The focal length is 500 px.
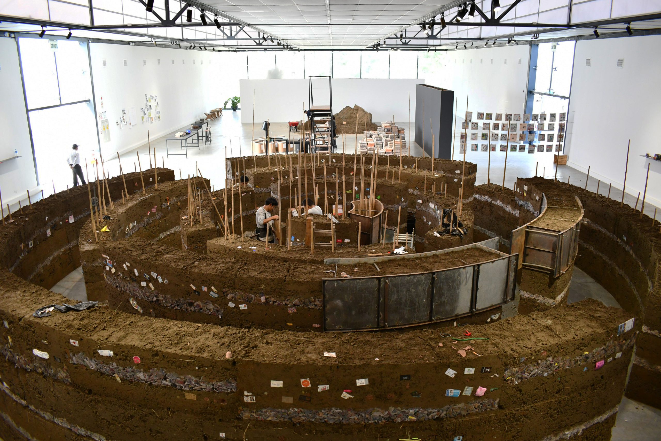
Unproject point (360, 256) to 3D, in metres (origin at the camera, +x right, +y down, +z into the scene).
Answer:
(0.41, 0.51, 6.96)

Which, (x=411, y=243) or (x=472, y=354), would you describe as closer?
(x=472, y=354)

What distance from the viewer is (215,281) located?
6.43 meters

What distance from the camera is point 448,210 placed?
31.6 ft

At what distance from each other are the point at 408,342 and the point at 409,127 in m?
10.1

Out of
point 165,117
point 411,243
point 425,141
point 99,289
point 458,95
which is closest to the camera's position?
point 99,289

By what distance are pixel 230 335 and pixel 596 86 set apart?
17.3 meters

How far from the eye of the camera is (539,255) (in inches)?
310

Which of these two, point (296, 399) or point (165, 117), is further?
point (165, 117)

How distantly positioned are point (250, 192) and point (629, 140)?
8.33 meters

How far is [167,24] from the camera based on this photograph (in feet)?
37.9

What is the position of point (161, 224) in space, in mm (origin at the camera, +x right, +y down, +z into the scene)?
(-3860, 83, 11406)

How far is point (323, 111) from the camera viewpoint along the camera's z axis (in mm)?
21219

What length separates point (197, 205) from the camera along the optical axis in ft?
32.7

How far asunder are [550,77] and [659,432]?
20.0 metres

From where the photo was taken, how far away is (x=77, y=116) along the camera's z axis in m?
18.4

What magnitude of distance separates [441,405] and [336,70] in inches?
1321

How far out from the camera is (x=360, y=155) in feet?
47.4

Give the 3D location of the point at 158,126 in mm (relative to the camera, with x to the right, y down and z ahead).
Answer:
(-9076, -4930, 26297)

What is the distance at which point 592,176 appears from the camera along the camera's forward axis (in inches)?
697

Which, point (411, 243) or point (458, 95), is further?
point (458, 95)

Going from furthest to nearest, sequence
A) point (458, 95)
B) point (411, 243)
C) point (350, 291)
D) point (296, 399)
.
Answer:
point (458, 95) → point (411, 243) → point (350, 291) → point (296, 399)

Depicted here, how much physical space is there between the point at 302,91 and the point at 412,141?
10.3 m
